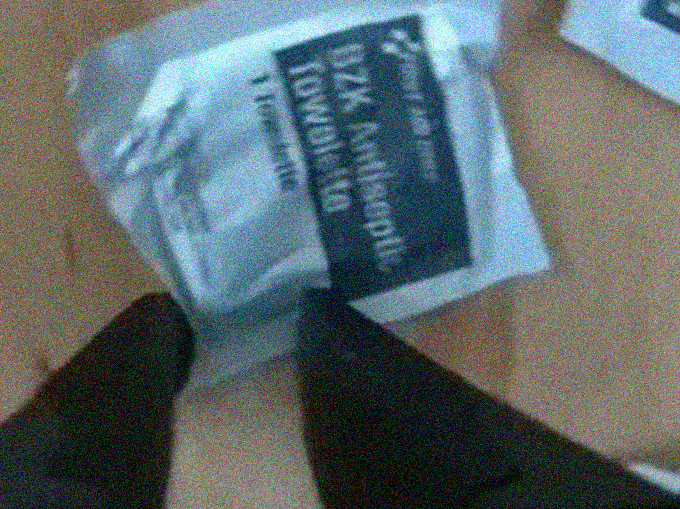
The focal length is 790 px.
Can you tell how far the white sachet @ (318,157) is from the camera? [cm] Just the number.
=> 9.3
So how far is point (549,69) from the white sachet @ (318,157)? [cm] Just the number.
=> 2.7
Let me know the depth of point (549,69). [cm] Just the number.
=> 9.2
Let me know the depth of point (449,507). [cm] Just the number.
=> 6.7
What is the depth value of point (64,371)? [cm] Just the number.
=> 7.7
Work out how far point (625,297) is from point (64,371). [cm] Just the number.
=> 6.6
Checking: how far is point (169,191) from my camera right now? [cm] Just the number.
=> 8.9
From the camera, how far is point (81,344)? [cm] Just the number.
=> 8.2
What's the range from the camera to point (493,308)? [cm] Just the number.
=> 9.7
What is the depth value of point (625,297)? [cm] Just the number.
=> 10.2
